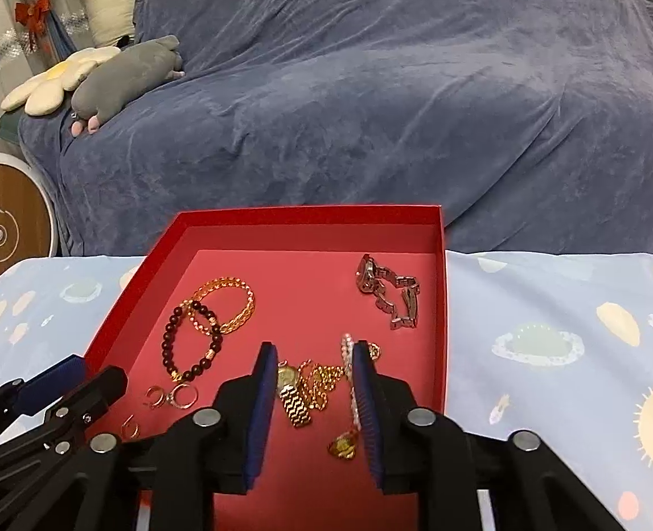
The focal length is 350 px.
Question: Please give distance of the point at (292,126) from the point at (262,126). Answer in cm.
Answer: approx 6.7 cm

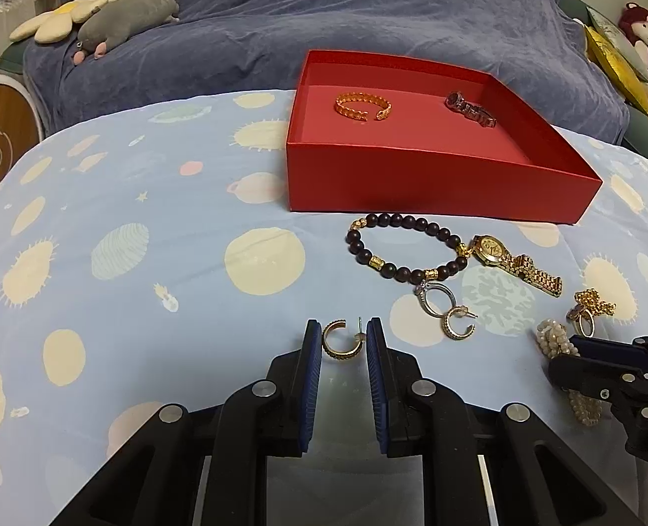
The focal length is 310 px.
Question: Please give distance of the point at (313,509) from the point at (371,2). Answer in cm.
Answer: approx 125.1 cm

